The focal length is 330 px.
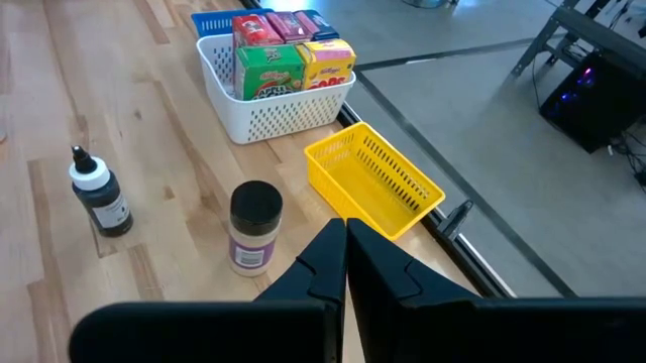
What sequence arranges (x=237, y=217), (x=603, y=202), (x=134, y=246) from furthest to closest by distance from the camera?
1. (x=603, y=202)
2. (x=134, y=246)
3. (x=237, y=217)

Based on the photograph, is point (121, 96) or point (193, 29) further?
point (193, 29)

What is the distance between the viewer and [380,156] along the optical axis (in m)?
0.449

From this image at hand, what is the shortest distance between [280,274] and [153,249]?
5.32 inches

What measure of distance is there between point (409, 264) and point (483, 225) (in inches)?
67.01

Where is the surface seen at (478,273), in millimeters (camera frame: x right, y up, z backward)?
(189, -111, -392)

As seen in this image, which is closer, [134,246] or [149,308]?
[149,308]

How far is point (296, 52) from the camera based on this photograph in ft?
1.320

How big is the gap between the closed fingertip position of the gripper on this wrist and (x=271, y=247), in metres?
0.221

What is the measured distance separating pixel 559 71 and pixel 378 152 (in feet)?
10.593

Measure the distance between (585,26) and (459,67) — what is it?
0.769 m

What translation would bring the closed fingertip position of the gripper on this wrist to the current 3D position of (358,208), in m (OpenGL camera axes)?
(0.032, -0.012, -0.258)

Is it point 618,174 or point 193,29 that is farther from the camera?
point 618,174

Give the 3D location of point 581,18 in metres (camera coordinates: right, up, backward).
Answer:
(1.690, 1.049, -2.112)

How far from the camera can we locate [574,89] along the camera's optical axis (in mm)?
2118

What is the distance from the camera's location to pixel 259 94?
1.317 feet

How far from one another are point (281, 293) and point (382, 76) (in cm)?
232.8

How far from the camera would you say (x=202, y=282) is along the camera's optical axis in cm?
33.5

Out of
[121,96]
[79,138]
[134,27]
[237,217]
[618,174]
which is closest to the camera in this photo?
[237,217]

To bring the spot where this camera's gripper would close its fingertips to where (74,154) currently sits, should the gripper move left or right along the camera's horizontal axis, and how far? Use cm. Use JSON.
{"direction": "left", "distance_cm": 21.3}

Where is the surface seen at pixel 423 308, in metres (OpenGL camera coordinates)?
(0.015, -0.019, -0.049)

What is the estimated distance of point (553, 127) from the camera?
2.257 meters

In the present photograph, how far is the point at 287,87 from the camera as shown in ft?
1.353

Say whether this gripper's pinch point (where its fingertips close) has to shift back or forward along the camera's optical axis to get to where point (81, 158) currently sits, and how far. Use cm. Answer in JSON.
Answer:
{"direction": "forward", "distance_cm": 16.3}

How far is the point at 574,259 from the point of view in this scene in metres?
1.571

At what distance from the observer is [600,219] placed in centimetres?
178.0

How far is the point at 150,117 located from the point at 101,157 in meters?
0.088
